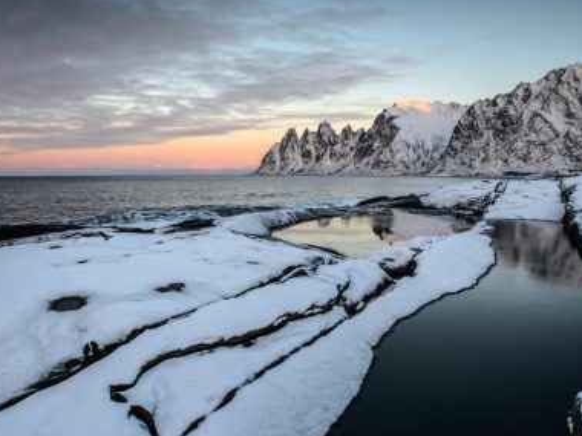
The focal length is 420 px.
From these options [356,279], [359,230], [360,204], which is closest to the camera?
[356,279]

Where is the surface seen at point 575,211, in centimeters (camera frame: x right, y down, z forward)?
(2486, -51, 3599)

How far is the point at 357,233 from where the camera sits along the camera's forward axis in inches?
1611

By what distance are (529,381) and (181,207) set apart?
60166 mm

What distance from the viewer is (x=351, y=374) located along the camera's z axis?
38.5 ft

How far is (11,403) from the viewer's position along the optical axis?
8556 millimetres

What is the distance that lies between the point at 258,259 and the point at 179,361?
8.83 metres

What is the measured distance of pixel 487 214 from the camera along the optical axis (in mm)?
47375

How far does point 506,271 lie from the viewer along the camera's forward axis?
23775 mm

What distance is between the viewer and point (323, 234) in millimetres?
40147

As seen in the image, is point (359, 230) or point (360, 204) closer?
point (359, 230)

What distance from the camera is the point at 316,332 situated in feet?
43.1

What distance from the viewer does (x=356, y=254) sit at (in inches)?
1154

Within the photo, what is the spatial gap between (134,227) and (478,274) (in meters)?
26.4

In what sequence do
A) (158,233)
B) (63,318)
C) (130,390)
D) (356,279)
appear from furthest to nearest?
(158,233) > (356,279) > (63,318) > (130,390)

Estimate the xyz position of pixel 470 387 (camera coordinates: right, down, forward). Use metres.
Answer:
(4.95, 4.67, 11.13)

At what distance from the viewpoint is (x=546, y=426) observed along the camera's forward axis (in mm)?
9300

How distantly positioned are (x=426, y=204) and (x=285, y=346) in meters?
55.6

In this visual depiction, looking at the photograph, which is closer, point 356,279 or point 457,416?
point 457,416

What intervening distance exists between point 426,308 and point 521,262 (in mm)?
12028

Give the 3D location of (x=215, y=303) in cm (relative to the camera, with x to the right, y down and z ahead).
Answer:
(-238, 273, 1318)

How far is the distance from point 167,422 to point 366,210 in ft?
180
